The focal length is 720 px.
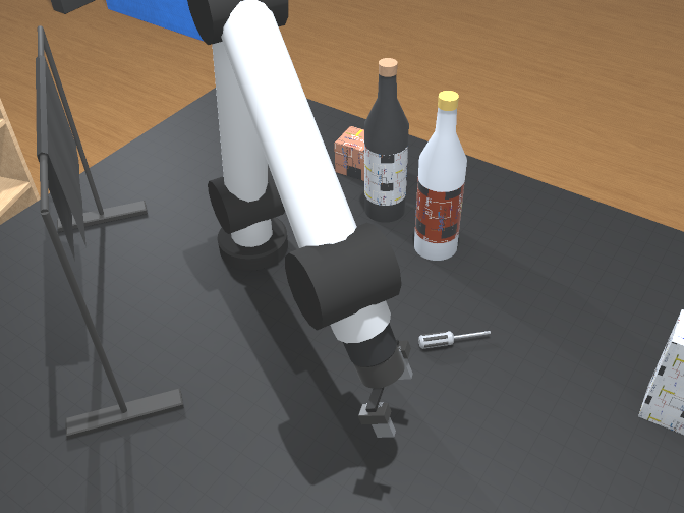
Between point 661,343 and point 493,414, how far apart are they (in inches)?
11.92

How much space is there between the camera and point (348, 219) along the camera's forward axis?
2.630ft

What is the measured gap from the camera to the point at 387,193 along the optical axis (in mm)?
1269

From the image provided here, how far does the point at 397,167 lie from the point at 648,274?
1.514 ft

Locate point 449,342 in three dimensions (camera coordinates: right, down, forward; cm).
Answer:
(16.3, 13.1, 108.7)

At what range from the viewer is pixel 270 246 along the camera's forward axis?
1.222 meters

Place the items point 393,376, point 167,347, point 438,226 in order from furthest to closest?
1. point 438,226
2. point 167,347
3. point 393,376

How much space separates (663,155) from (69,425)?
2.335 meters

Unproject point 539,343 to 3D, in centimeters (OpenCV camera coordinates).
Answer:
(30.5, 13.4, 109.7)

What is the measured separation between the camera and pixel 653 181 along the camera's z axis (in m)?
2.510

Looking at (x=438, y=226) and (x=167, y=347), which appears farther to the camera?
(x=438, y=226)

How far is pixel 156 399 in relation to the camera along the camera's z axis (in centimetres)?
102.6

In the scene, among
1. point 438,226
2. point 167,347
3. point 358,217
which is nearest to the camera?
point 167,347

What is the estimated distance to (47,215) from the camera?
0.765 meters

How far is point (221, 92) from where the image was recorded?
3.221ft

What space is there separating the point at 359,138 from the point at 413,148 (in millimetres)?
150

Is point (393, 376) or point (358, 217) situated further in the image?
point (358, 217)

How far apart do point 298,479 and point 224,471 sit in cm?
10.0

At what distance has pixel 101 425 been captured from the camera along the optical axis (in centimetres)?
99.8

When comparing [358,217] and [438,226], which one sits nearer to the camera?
[438,226]

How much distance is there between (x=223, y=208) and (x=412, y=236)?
0.347m

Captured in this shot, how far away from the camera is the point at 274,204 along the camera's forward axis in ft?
3.845

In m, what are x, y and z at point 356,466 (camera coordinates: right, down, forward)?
(0.020, 0.280, 0.953)
